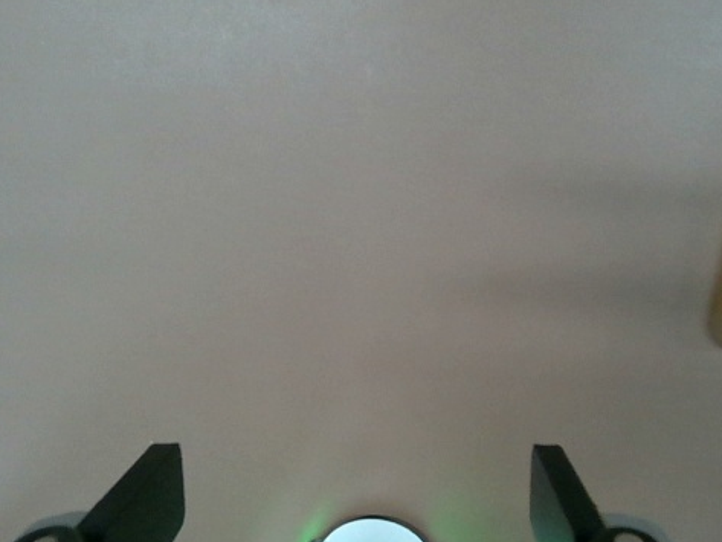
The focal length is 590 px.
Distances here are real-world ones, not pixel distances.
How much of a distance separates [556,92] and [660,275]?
0.716ft

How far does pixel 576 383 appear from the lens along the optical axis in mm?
642

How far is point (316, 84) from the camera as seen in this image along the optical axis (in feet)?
1.927

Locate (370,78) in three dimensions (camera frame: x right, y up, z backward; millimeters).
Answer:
(10, 189, -578)

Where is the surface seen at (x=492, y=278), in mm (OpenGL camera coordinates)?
(140, -8, -620)

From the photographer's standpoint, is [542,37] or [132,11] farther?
[132,11]

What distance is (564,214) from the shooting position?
59.0 cm

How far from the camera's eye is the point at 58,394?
2.418 feet

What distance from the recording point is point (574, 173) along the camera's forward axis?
577 mm

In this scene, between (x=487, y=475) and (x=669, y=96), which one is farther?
(x=487, y=475)

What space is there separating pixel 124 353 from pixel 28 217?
0.605 feet

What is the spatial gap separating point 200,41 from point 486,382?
466 millimetres

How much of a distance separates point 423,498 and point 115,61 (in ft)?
1.944

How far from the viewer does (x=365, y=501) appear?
722 mm

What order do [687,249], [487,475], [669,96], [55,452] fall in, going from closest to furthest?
1. [669,96]
2. [687,249]
3. [487,475]
4. [55,452]

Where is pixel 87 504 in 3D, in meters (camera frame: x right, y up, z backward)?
(-0.349, -0.299, -0.781)

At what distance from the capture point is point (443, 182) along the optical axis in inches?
23.55

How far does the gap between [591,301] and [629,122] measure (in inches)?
7.32

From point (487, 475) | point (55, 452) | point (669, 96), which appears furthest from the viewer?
point (55, 452)

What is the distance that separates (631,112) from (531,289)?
0.661ft

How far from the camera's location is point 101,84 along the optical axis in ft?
2.025

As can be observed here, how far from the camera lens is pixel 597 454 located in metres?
0.662

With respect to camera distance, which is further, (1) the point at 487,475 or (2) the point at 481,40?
(1) the point at 487,475
